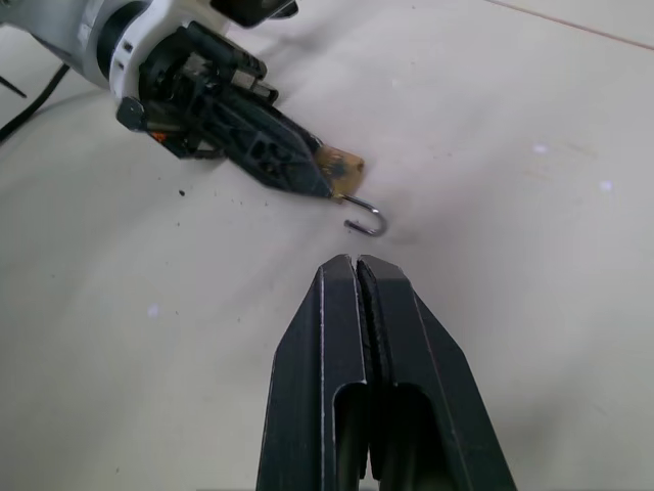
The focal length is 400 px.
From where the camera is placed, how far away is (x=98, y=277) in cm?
20.9

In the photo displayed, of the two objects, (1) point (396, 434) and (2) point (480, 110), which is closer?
(1) point (396, 434)

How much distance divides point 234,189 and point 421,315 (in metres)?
0.169

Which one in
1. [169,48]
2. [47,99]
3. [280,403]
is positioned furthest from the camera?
[47,99]

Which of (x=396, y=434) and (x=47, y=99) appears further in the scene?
(x=47, y=99)

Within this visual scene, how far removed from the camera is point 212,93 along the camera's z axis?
0.590 ft

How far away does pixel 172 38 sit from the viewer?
181mm

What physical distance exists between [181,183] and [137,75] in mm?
65

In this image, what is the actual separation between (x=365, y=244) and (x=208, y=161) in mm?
109

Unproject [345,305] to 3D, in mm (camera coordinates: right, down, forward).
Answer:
(4, 11, 71)

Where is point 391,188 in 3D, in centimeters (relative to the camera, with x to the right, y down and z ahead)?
(3.5, -2.8, 20.4)

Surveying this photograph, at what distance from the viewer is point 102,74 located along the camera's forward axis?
0.201 m

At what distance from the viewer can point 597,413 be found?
0.140 metres

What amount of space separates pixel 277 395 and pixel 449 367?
0.089ft

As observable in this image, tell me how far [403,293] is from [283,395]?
2.8 cm

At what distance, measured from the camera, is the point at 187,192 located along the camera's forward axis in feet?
0.744

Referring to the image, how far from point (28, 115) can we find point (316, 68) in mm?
206

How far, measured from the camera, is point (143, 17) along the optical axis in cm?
17.7

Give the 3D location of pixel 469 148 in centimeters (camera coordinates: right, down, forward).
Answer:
(7.6, -5.0, 20.9)

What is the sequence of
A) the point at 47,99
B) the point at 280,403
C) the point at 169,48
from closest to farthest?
the point at 280,403
the point at 169,48
the point at 47,99

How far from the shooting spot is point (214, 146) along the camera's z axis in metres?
0.194

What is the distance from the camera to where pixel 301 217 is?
8.01 inches

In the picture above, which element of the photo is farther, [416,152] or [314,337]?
[416,152]
